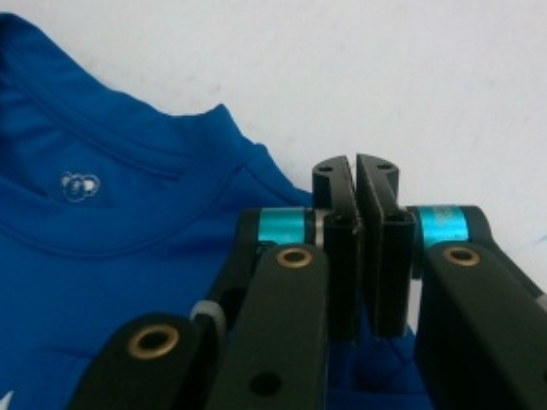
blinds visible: No.
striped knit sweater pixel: Not in view.
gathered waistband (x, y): No gathered waistband in this image.
